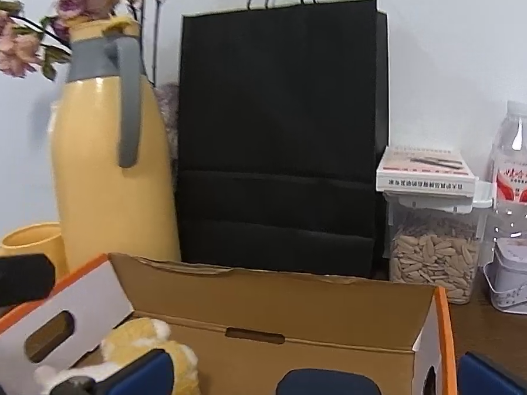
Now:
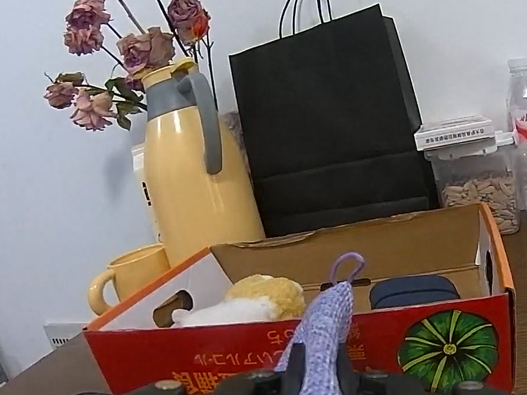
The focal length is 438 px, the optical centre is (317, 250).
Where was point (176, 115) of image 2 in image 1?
[99, 83]
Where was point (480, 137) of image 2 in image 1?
[456, 194]
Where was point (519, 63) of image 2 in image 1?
[521, 108]
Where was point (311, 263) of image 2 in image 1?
[220, 302]
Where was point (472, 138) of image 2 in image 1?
[445, 192]
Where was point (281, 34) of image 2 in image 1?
[250, 4]
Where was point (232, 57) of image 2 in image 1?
[186, 18]
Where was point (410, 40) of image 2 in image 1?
[400, 41]
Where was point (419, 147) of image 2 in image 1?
[380, 187]
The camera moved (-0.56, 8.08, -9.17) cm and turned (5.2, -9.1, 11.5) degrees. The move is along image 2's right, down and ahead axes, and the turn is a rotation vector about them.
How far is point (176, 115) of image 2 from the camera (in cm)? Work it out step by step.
In image 1: (99, 83)
Lens distortion: too large to triangulate
Estimated depth ≈ 51.4 cm
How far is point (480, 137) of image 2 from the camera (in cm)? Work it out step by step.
In image 1: (456, 194)
Lens distortion: too large to triangulate
Estimated depth ≈ 47.5 cm
